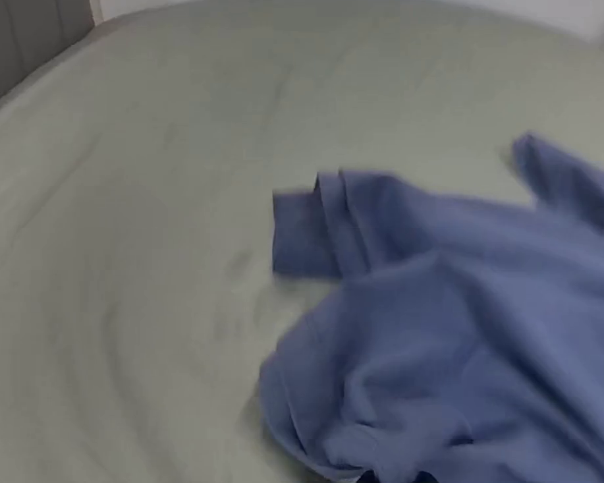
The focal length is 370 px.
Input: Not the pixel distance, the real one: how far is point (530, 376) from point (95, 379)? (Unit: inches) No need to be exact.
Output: About 8 in apart.
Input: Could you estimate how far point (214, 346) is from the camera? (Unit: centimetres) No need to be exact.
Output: Depth: 17 cm.
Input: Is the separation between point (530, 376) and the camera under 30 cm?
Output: Yes.
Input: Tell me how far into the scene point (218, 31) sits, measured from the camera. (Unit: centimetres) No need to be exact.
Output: Looks like 49 cm.
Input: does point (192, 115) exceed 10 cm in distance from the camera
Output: Yes.
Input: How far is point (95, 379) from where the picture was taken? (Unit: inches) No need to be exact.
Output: 6 in, roughly.
